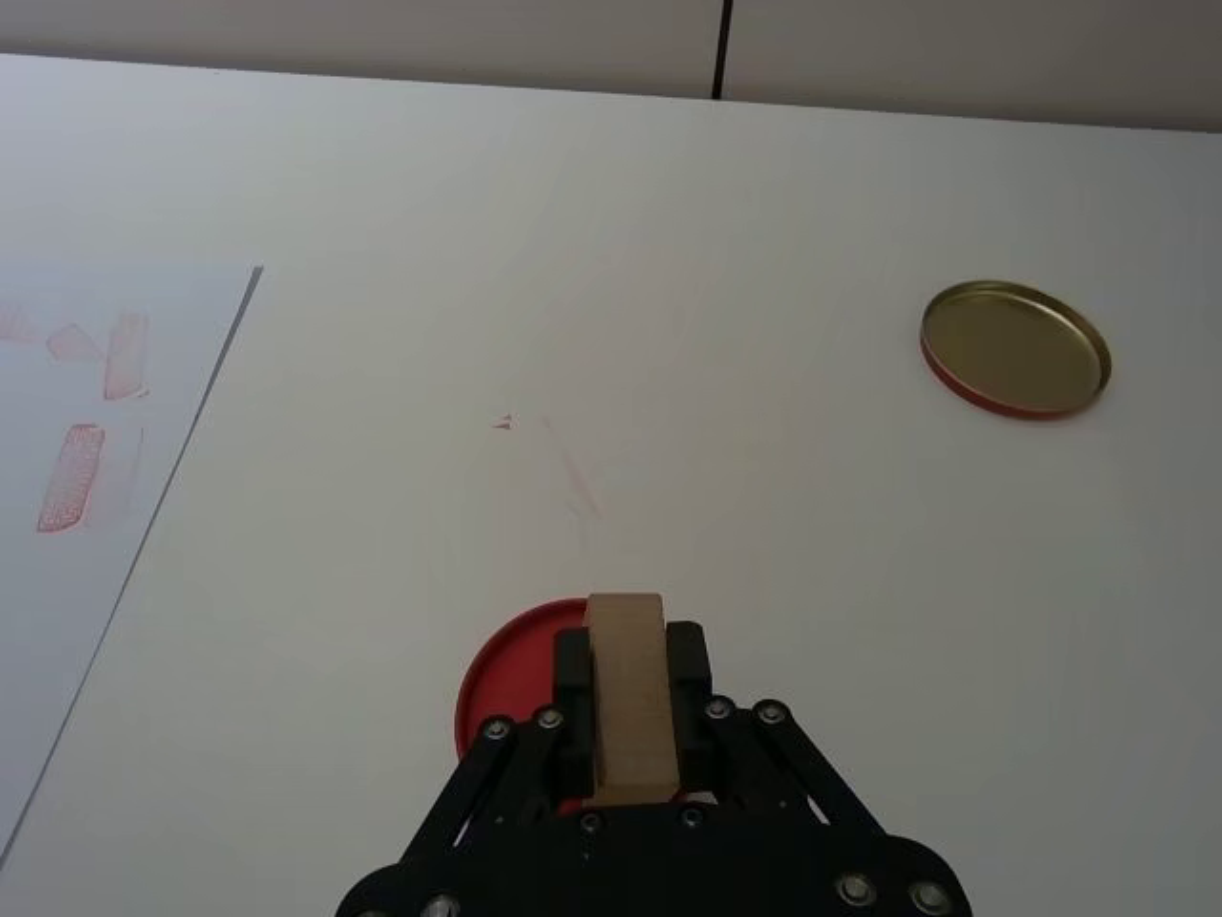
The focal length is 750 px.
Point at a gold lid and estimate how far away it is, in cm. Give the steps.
Pixel: (1012, 344)
Opposite edges: (926, 307), (1099, 393)
Apparent span = sqrt((1099 - 926)^2 + (393 - 307)^2) = 193 px
Actual span: about 7.0 cm
Depth = focal length * actual span / apparent span = 750 * 7.0 / 193 = 27.2 cm
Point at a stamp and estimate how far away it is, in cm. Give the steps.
Pixel: (629, 713)
Opposite edges: (597, 699), (671, 698)
Apparent span = sqrt((671 - 597)^2 + (699 - 698)^2) = 74 px
Actual span: about 1.6 cm
Depth = focal length * actual span / apparent span = 750 * 1.6 / 74 = 16.2 cm
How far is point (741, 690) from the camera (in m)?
0.230
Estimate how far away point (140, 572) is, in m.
0.241
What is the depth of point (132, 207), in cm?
29.7
